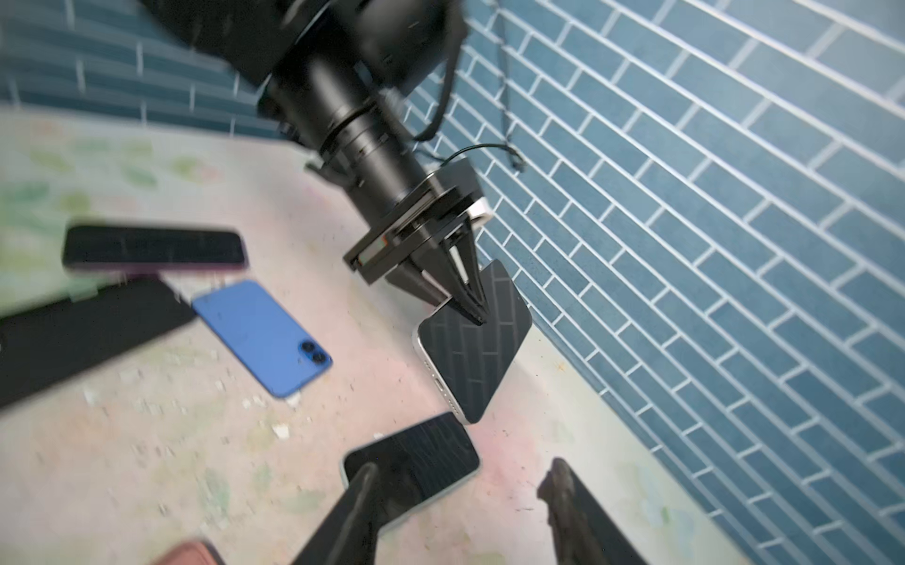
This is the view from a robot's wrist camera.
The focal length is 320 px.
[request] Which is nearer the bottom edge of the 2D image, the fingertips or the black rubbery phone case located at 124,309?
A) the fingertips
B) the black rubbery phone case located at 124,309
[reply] A) the fingertips
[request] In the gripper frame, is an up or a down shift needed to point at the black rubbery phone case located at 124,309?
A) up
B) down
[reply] B) down
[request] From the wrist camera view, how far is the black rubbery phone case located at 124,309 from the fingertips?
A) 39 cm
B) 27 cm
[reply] A) 39 cm
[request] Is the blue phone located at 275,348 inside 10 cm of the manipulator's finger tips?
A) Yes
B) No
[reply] B) No
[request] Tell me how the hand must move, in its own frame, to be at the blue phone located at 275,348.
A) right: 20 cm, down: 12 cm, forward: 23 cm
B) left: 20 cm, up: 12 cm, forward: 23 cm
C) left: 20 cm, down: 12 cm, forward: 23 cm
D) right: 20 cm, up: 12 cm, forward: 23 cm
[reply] C) left: 20 cm, down: 12 cm, forward: 23 cm
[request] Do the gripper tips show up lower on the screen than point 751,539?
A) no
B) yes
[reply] A) no
